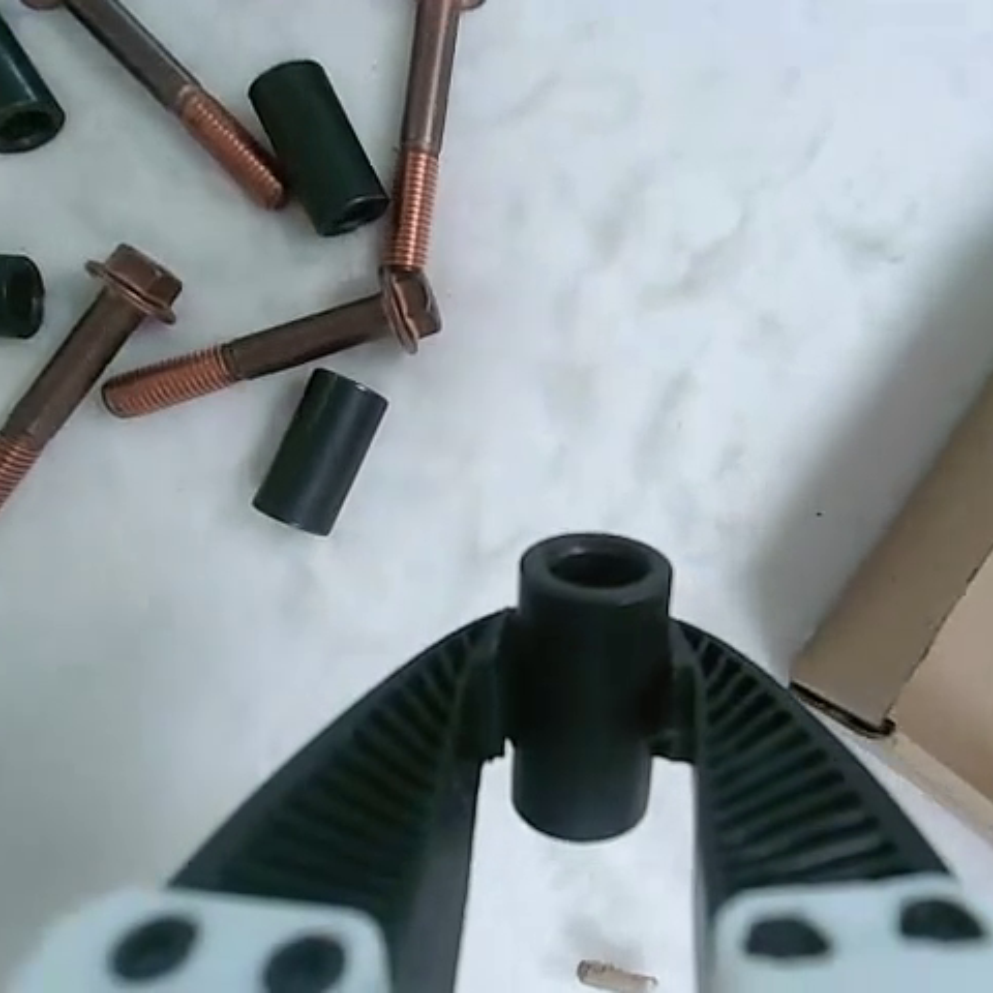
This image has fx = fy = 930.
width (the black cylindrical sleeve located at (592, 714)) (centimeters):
2.1
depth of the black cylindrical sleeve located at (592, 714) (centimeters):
11.7
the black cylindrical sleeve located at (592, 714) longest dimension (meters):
0.041
